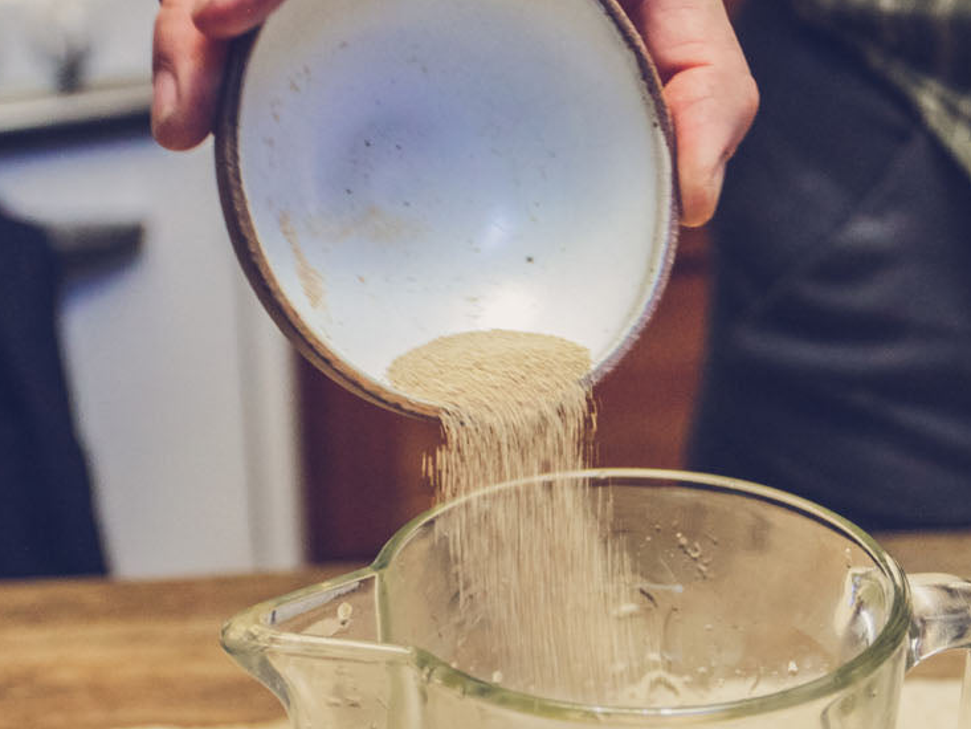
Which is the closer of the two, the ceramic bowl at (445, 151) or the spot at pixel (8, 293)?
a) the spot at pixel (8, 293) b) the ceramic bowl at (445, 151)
b
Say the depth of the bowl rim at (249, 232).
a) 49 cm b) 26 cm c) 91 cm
a
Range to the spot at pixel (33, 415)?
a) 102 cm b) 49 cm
a
